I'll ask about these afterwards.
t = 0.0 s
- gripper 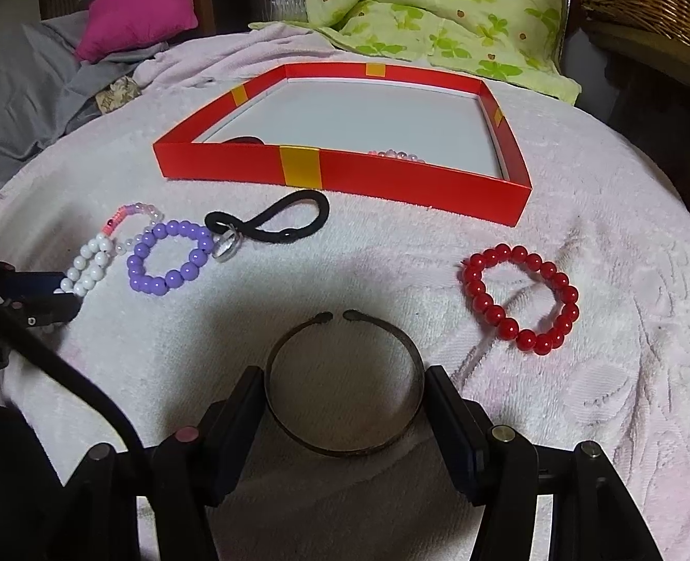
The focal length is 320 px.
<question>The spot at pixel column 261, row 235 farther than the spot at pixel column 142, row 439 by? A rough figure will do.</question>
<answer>About 0.06m further away.</answer>
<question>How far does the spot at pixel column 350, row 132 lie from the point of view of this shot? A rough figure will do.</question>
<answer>The depth is 0.25m.</answer>
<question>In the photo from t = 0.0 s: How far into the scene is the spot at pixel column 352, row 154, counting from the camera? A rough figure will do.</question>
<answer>0.17m, roughly.</answer>
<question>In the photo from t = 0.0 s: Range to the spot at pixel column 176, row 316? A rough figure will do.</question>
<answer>The depth is 0.14m.</answer>
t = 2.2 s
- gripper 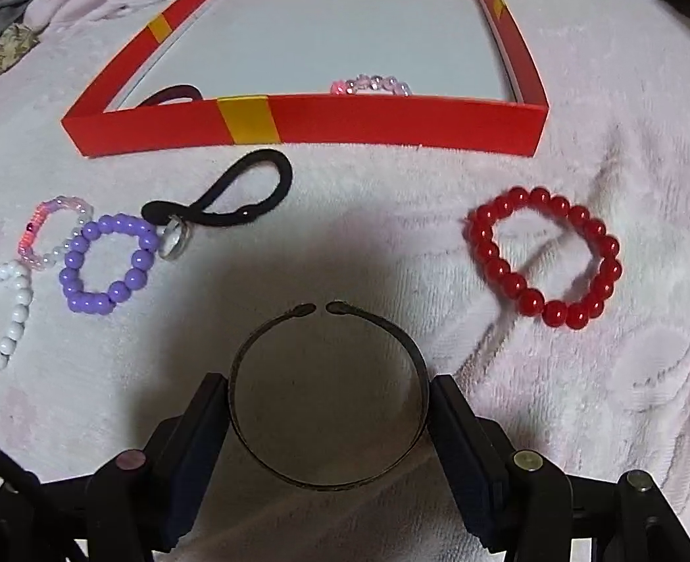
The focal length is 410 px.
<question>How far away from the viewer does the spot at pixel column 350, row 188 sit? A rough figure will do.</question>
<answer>Maybe 0.17m.</answer>
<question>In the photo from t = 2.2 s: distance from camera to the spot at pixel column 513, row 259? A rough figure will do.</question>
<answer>It's 0.15m away.</answer>
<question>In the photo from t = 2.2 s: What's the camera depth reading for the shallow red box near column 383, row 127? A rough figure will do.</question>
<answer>Approximately 0.17m.</answer>
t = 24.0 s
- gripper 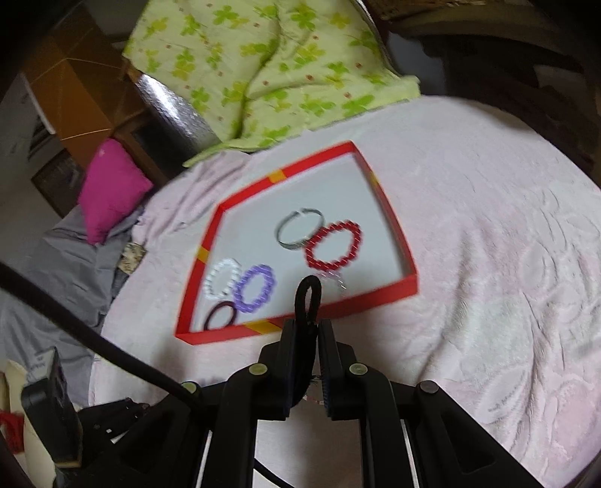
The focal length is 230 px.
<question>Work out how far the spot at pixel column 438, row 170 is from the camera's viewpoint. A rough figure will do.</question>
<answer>Its depth is about 0.25m.</answer>
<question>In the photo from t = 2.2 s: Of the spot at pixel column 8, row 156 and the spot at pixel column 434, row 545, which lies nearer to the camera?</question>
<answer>Pretty sure it's the spot at pixel column 434, row 545.</answer>
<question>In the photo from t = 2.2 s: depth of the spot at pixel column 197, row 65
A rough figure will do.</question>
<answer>0.24m from the camera.</answer>
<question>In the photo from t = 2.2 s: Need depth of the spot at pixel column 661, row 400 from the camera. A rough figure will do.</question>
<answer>Roughly 0.11m.</answer>
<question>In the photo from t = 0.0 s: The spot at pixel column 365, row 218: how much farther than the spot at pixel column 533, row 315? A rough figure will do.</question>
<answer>0.05m behind.</answer>
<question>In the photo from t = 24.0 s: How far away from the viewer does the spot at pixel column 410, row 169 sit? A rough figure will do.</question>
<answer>The camera is 0.27m from the spot at pixel column 410, row 169.</answer>
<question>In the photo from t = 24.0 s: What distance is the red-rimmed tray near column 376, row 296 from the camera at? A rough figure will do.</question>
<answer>0.17m from the camera.</answer>
